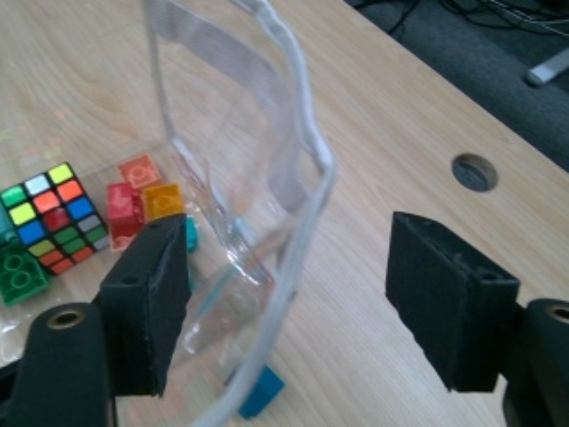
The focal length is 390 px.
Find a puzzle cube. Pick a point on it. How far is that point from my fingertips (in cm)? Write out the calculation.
Where the fingertips would meet: pixel (285, 243), depth ≈ 11.2 cm
Puzzle cube: pixel (61, 230), depth ≈ 27.9 cm
Ahead = object depth - fingertip depth = 27.9 - 11.2 = 16.7 cm
Right of the fingertips ≈ -14.9 cm
Down from the fingertips ≈ 0.3 cm
Straight-line distance = √(ahead² + right² + down²) = √(16.7² + (-14.9)² + 0.3²) = 22.4 cm
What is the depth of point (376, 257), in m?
0.346
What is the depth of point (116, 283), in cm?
6.8
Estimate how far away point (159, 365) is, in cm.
7.3
